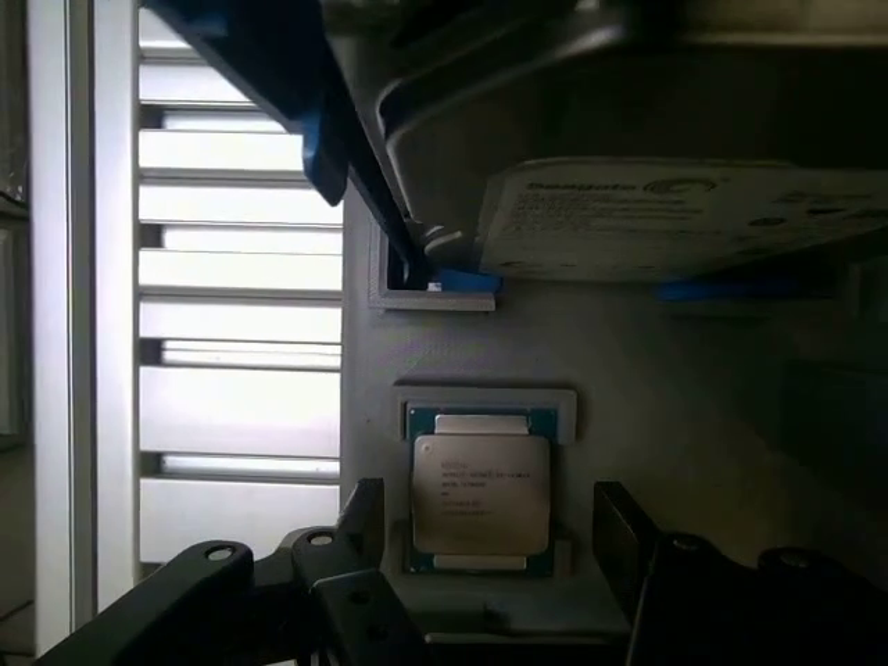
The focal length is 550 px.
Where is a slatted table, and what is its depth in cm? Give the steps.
Position in the image: (236, 276)
Endpoints: (35, 324), (340, 320)
Size in the image = sqrt((340 - 35)**2 + (324 - 320)**2) = 305 px
Physical size ~ 10.5 cm
Depth = focal length * physical size / size in the image = 550 * 10.5 / 305 = 18.9 cm
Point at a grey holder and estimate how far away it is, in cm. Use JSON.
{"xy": [566, 416], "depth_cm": 16.9}
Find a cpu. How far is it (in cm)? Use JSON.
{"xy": [480, 493], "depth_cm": 16.7}
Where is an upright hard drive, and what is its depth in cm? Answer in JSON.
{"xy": [665, 208], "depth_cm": 7.4}
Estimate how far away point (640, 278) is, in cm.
15.6
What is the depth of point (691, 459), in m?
0.178
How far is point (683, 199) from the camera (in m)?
0.069
